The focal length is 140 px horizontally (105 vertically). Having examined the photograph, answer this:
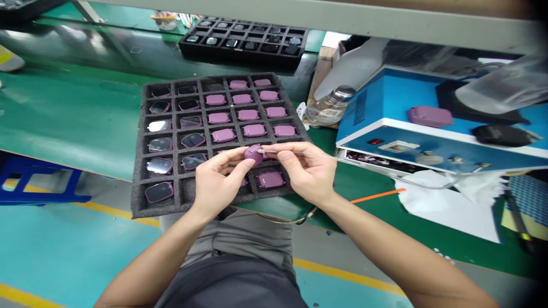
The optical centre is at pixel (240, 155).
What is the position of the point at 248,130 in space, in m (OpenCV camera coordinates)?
(0.018, -0.075, 0.310)

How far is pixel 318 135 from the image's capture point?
1.135 feet

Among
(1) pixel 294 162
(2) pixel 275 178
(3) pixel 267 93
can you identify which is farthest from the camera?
(3) pixel 267 93

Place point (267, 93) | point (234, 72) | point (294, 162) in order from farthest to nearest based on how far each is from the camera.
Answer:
point (234, 72), point (267, 93), point (294, 162)

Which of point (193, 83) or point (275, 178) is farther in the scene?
point (193, 83)

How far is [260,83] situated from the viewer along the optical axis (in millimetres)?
377

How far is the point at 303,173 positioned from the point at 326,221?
0.182m

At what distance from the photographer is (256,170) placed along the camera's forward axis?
28.1cm

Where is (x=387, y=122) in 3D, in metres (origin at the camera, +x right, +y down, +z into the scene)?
(0.216, -0.066, 0.202)

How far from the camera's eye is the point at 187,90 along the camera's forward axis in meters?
0.360

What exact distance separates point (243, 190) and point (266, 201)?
0.068 metres

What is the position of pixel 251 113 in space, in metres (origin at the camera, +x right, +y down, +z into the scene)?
(0.027, -0.136, 0.331)

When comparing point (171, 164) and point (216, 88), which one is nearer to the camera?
point (171, 164)

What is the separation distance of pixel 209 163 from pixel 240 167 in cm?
4.8

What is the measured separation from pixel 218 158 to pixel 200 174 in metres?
0.038

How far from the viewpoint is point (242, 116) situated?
12.87 inches

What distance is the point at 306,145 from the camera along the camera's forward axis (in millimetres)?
185

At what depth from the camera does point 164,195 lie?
0.818ft

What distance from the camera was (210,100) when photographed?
0.350 m

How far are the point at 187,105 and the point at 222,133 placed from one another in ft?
0.447

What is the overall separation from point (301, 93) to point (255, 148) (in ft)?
1.118

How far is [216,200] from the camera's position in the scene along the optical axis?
18.4 centimetres

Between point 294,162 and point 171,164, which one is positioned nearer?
point 294,162
